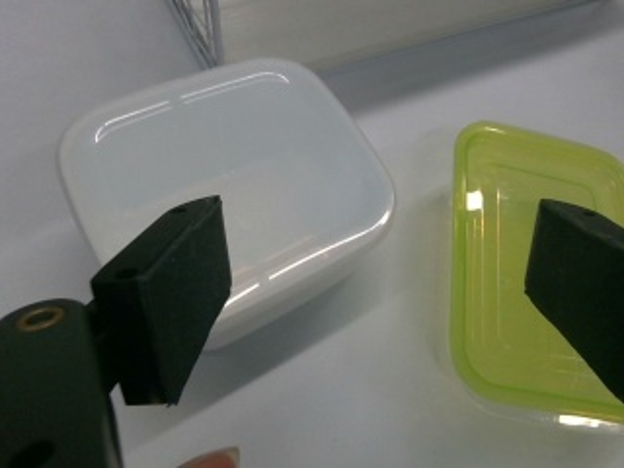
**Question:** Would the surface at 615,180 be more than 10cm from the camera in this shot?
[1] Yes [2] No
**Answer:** 1

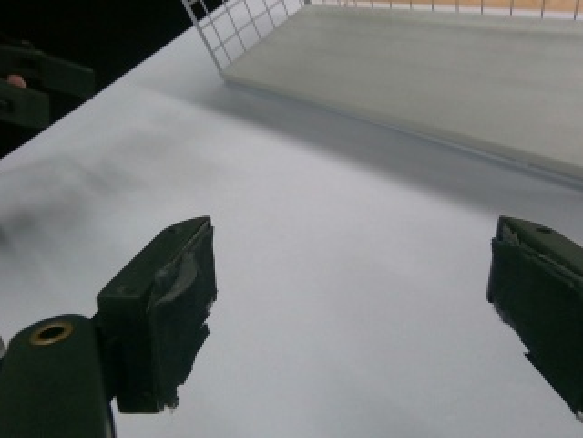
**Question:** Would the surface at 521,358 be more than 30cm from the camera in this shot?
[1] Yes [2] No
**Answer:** 2

